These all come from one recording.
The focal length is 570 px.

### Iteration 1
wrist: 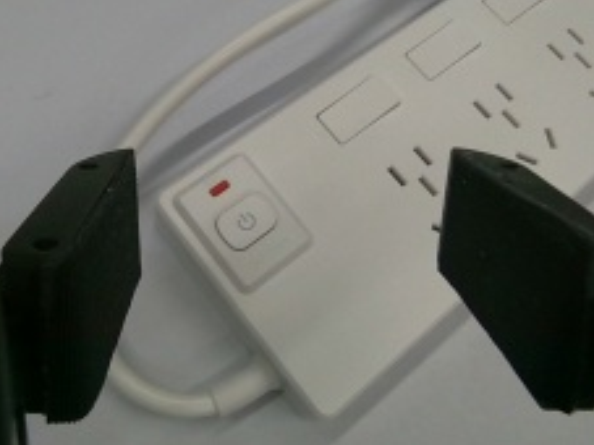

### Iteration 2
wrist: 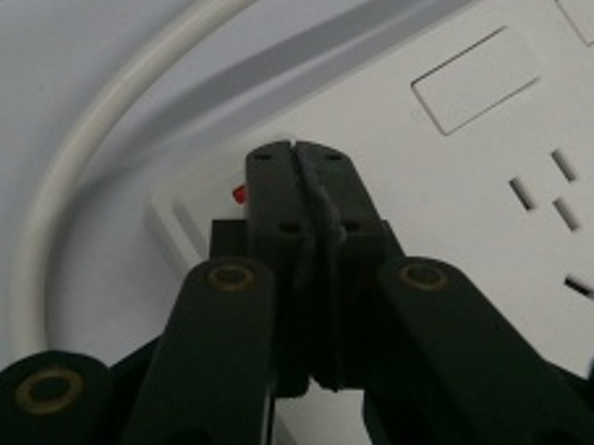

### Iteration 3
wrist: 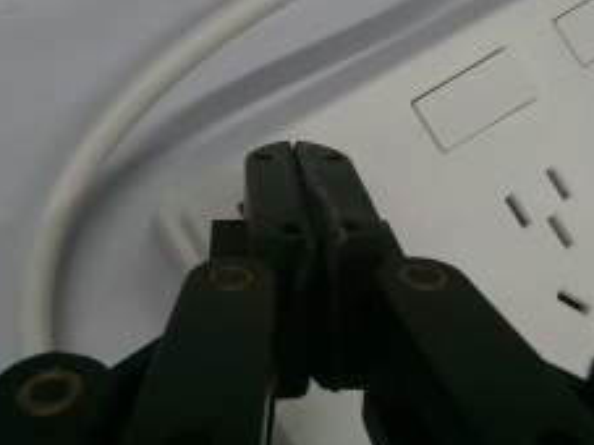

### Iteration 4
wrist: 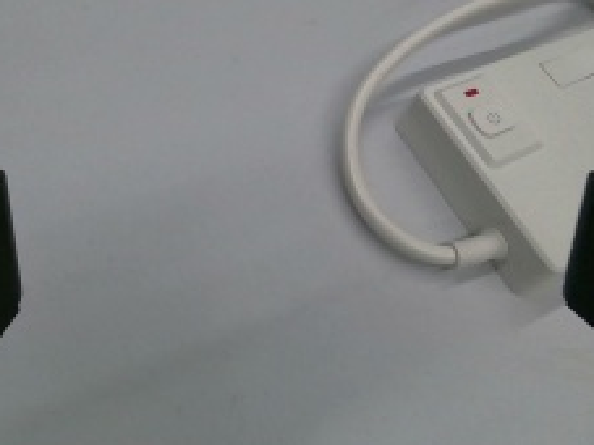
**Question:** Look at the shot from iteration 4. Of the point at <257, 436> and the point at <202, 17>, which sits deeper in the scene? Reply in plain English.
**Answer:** Of the point at <257, 436> and the point at <202, 17>, the more distant from the viewpoint is the point at <202, 17>.

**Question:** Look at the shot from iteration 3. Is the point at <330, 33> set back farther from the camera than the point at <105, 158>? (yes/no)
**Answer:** Yes.

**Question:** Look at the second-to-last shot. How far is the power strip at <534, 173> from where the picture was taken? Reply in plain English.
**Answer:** The power strip at <534, 173> sits 13.3 centimetres from the camera.

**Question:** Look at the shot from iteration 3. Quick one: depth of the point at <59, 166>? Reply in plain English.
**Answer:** Seen from the camera, the point at <59, 166> lies at a depth of 13.4 centimetres.

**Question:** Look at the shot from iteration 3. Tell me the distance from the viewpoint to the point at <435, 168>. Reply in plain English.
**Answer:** The camera sees the point at <435, 168> at a depth of 12.8 centimetres.

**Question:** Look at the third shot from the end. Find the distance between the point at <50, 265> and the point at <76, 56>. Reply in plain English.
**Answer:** The direct distance between the point at <50, 265> and the point at <76, 56> works out to 5.1 centimetres.

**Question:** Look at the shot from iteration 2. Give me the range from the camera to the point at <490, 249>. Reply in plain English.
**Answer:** The estimated depth of the point at <490, 249> from the camera is 12.4 centimetres.

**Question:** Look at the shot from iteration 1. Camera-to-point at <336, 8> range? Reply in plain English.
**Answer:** Looking through the camera, the point at <336, 8> is about 24.0 centimetres away.

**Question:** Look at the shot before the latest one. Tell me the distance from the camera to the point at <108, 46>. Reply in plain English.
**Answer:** The distance between the camera and the point at <108, 46> comes out to 14.0 centimetres.

